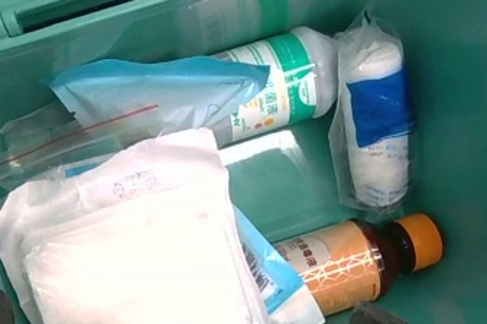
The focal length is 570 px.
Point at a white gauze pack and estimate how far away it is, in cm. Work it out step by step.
Pixel: (122, 256)
Edge pixels: (31, 321), (238, 243)
Size in the image = √((238 - 31)² + (321 - 243)²) = 221 px
Real size ≈ 8.6 cm
Distance = focal length · real size / size in the image = 570 · 8.6 / 221 = 22.2 cm
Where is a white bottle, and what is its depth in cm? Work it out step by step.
Pixel: (301, 90)
Edge pixels: (261, 41), (286, 124)
Size in the image = √((286 - 261)² + (124 - 41)²) = 87 px
Real size ≈ 4.2 cm
Distance = focal length · real size / size in the image = 570 · 4.2 / 87 = 27.5 cm
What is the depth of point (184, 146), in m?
0.22
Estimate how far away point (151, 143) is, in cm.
21.7
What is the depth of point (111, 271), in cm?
21.3
